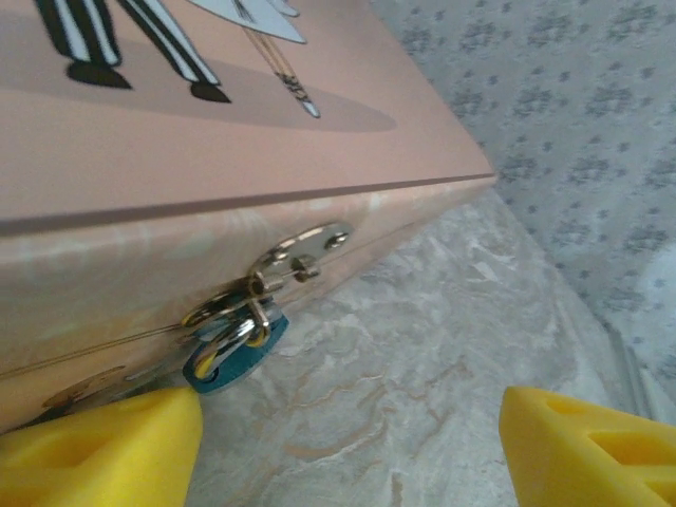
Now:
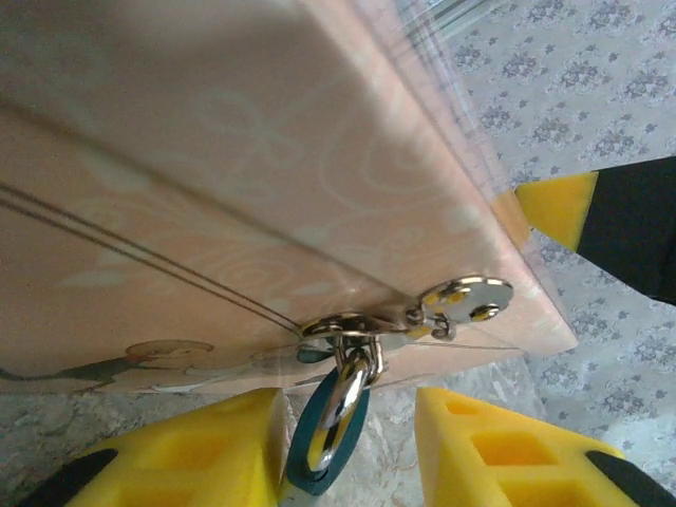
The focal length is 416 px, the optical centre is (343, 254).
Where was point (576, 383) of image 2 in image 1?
[590, 237]
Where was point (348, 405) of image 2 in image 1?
moved
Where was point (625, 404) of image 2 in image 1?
[648, 241]
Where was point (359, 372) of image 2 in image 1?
moved
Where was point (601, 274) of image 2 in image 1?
[588, 109]
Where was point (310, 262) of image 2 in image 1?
moved
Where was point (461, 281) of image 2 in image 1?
moved
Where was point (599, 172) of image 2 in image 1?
moved
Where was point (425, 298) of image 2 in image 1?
moved
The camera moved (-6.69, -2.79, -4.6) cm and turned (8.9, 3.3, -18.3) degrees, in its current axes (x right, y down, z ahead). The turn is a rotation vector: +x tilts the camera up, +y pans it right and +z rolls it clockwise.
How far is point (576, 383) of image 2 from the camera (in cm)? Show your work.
Match in image 1: (590, 237)
Lens distortion: small
With the camera's turn undone = (590, 237) rotated by (-8.9, -3.3, 18.3) degrees = (546, 374)
Shift in x = 546 - 576 = -30 px
Pixels from centre = 546 - 343 = 203 px
Depth = (focal length * move right - pixels from centre * move ahead) / shift = (416 * (-6.69) - 203 * (-4.6)) / (-30) = (-2783.04 - (-933.8)) / (-30) = -1849.24 / (-30) = 61.6 cm
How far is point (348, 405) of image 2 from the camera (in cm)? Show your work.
Match in image 1: it moved, so can't triangulate
Estimated depth: about 7.8 cm
